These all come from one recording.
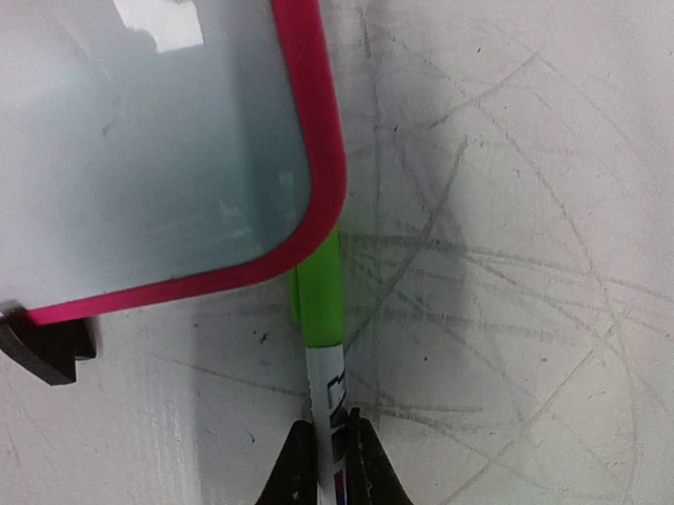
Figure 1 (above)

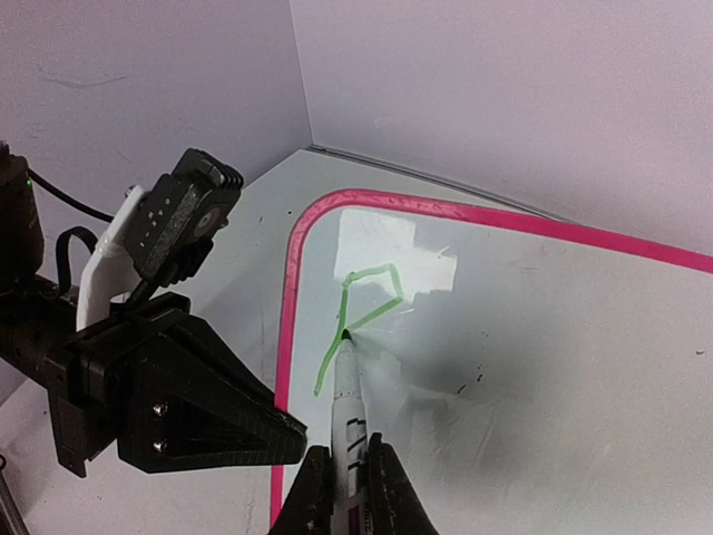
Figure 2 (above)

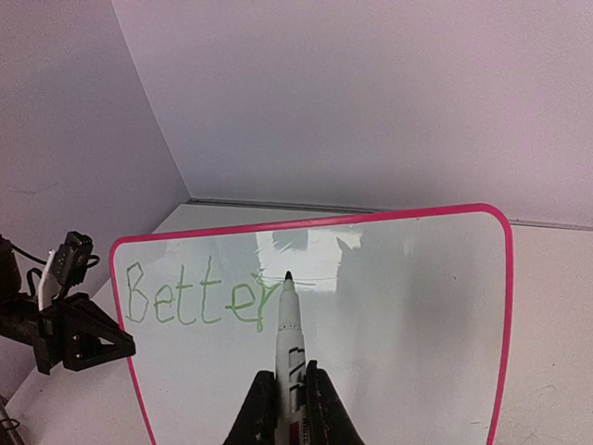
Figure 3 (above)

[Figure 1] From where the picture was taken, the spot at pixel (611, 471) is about 0.090 m away.
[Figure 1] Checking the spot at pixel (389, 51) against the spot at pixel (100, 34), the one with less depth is the spot at pixel (100, 34).
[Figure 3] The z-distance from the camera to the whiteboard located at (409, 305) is 0.219 m.
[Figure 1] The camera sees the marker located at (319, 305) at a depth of 0.092 m.
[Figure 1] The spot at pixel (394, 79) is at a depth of 0.106 m.
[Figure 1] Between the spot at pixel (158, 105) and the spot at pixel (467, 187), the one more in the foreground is the spot at pixel (158, 105).
